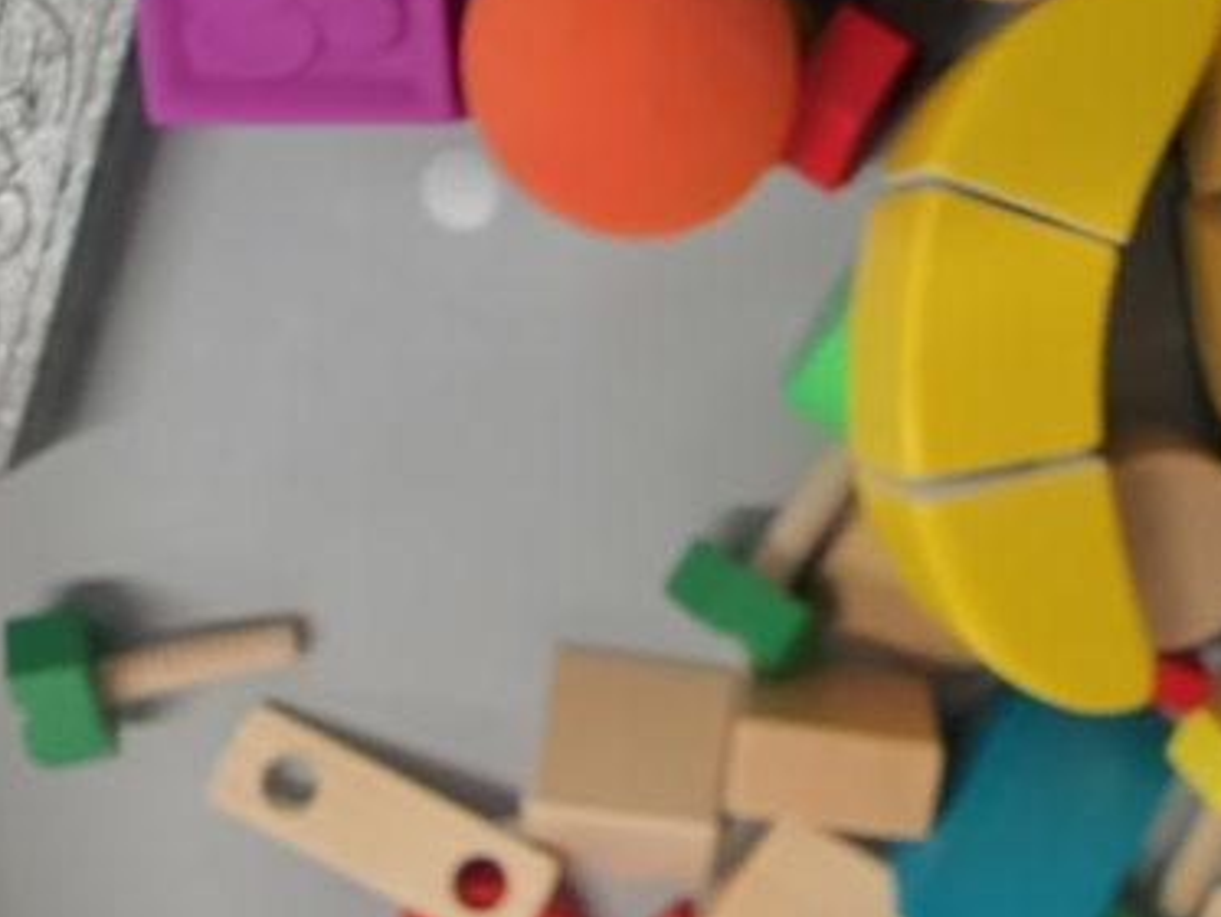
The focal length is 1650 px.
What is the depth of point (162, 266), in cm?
34.8
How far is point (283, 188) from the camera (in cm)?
34.5
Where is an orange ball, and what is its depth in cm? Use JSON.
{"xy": [630, 54], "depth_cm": 27.6}
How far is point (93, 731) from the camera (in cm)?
35.9
